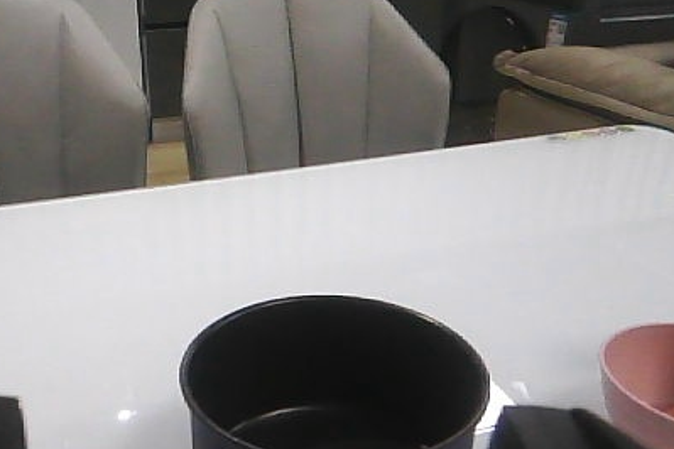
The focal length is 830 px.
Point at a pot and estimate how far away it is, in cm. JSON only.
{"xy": [337, 407], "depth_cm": 55.3}
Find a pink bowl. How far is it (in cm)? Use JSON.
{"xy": [656, 365], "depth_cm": 54.7}
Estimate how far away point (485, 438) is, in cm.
52.7
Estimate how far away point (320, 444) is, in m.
0.528
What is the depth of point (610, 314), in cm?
68.3
